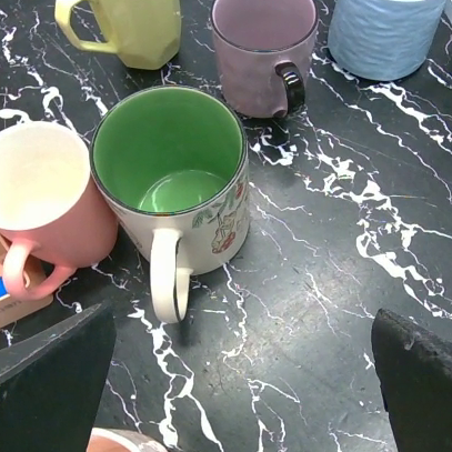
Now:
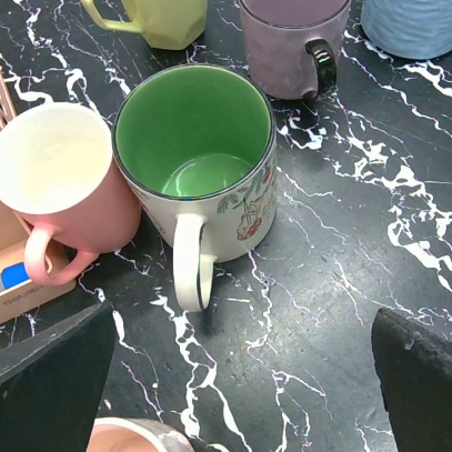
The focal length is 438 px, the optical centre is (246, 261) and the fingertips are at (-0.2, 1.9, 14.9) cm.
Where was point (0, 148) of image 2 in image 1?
out of view
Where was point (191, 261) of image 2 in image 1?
[168, 274]
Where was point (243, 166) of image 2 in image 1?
[217, 181]
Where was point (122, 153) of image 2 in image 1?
[100, 170]
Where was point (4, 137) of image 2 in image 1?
out of view
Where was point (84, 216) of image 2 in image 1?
[62, 231]
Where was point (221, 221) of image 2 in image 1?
[196, 235]
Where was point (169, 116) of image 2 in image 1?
[145, 135]
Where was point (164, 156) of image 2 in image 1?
[141, 172]
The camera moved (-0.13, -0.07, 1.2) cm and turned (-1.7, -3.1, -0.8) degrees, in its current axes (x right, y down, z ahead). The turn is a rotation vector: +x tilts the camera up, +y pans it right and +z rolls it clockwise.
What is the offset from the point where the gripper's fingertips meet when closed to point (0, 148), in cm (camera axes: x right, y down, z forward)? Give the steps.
Match in image 1: out of view, so can't triangulate
Depth ≈ 27.8 cm
Right of the camera ≈ -15.8 cm
Down from the camera ≈ -7.3 cm
Offset = (right, down, depth) - fingertips = (-15.8, -7.3, 27.8) - (-0.2, 1.9, 14.9) = (-15.6, -9.2, 12.9) cm
Between the fingers? no
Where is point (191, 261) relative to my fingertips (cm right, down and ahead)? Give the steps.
Match in image 1: (168, 274)
Lens distortion: small
With the camera's turn undone = (168, 274) rotated by (1.7, 3.1, 0.8) degrees = (192, 260)
Disparity in x = 192 - 191 = 1 px, too small to triangulate
Depth ≈ 25.6 cm
Right of the camera = (x - centre x) · depth / focal length = (191 - 246) · 25.6 / 438 = -3.2 cm
Down from the camera = (y - centre y) · depth / focal length = (261 - 261) · 25.6 / 438 = 0.0 cm
Offset = (right, down, depth) - fingertips = (-3.2, 0.0, 25.6) - (-0.2, 1.9, 14.9) = (-3.0, -1.9, 10.7) cm
Between the fingers? no
